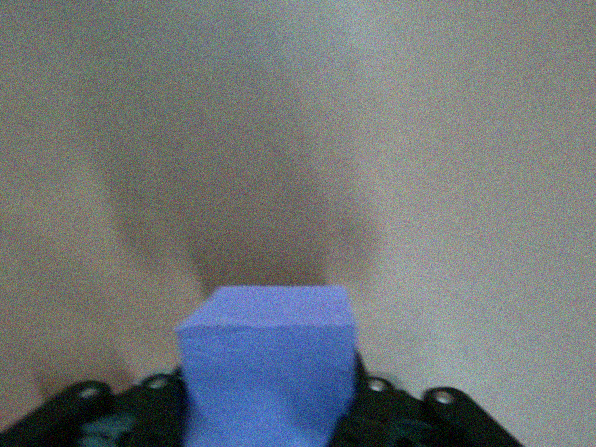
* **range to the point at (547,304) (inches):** 7.4
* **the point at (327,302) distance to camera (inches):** 5.7
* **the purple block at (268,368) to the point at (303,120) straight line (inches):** 5.0
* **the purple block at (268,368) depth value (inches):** 4.6
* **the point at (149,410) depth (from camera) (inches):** 3.9
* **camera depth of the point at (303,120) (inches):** 7.5
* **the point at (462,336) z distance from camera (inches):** 7.7
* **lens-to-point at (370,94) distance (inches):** 7.3
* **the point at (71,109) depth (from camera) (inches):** 7.9
